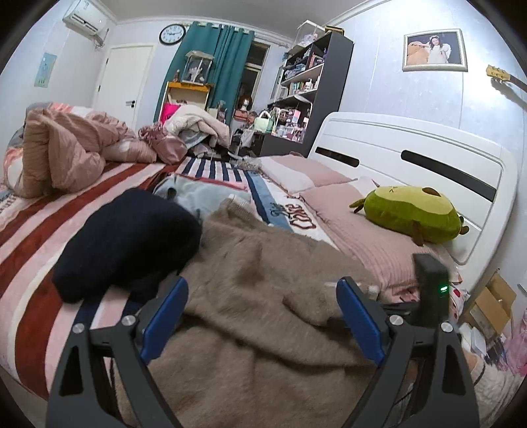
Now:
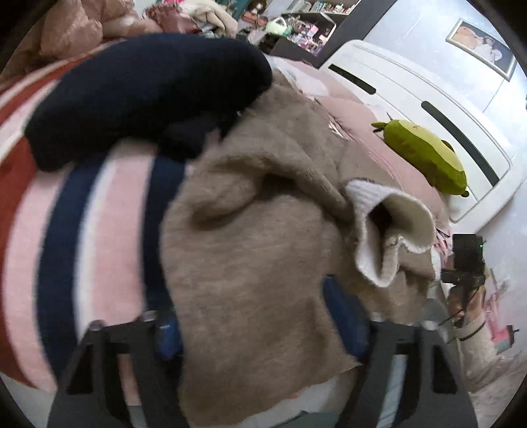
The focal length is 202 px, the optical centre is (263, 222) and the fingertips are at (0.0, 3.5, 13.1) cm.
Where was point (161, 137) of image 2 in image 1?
[129, 289]
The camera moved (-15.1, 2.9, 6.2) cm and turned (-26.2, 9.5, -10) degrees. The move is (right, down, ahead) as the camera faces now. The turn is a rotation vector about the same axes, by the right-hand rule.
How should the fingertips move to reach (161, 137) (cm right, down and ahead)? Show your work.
Match in image 1: (129, 289)
Lens distortion: too large to triangulate
Estimated depth ≈ 15.1 cm
Right of the camera ≈ -9.0 cm
Down from the camera ≈ -7.5 cm
Offset = (right, down, depth) − fingertips = (-9.0, -7.5, 15.1) − (0.0, 3.5, 13.1) = (-9.0, -11.0, 2.0) cm
If I closed now, would that point be between the fingertips? no
